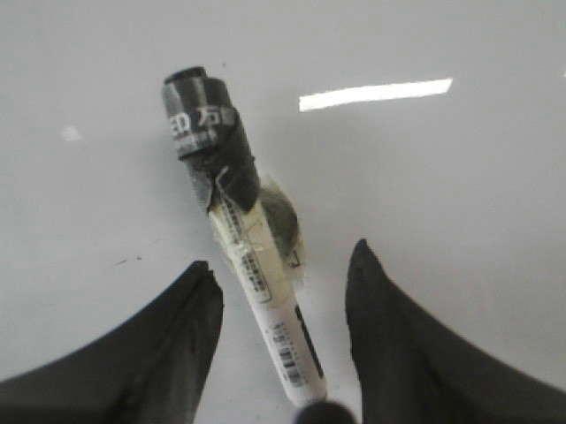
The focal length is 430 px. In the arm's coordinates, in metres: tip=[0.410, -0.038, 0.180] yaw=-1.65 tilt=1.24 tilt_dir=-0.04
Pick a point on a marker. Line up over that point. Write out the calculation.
Marker: at (252, 216)
Where the gripper would land: (291, 393)
Gap right in the picture ~ -0.008 m
Gap up in the picture ~ 0.028 m
Picture right, in the arm's axes = (cos(yaw), sin(yaw)) = (cos(-1.65), sin(-1.65)) = (-0.079, -0.997)
Picture up, in the arm's axes = (-sin(yaw), cos(yaw)) = (0.997, -0.079)
Move = gap right * picture right + gap up * picture up = -0.008 * (-0.079, -0.997) + 0.028 * (0.997, -0.079) = (0.029, 0.006) m
Goal = tip + move = (0.410, -0.038) + (0.029, 0.006) = (0.439, -0.032) m
Distance to move = sqrt(0.029**2 + 0.006**2) = 0.030 m
Lined up before moving (within 0.02 m)? 0.030 >= 0.02, so no
